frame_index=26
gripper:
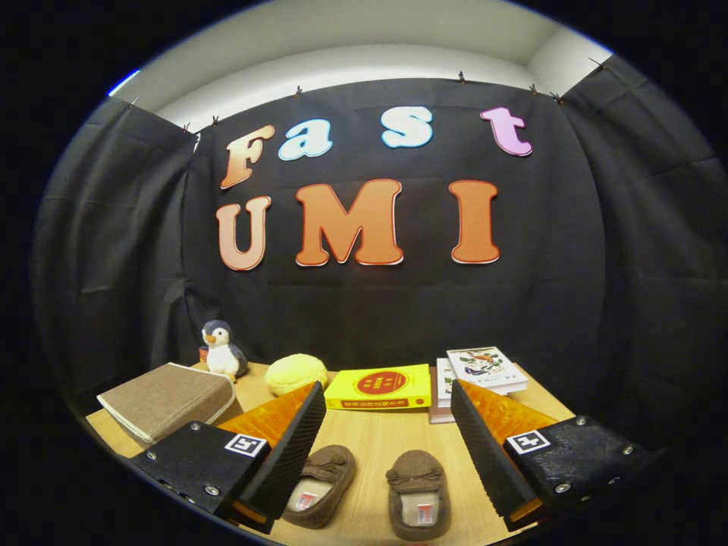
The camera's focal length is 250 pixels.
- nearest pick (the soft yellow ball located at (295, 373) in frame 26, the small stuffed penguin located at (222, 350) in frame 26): the soft yellow ball
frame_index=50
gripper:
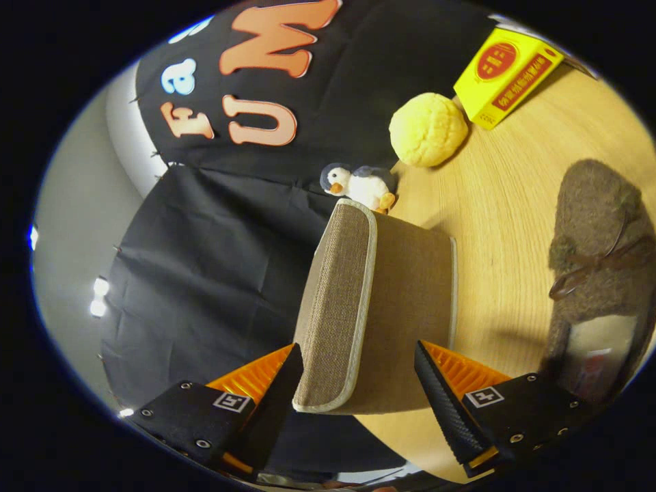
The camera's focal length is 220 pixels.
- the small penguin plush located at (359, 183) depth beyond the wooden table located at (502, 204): 354 millimeters
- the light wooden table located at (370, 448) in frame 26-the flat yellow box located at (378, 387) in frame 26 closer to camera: the light wooden table
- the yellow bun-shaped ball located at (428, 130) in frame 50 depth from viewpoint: 293 millimeters
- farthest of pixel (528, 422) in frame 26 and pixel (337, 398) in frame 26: pixel (337, 398) in frame 26
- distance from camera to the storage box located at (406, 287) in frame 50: 226 millimeters
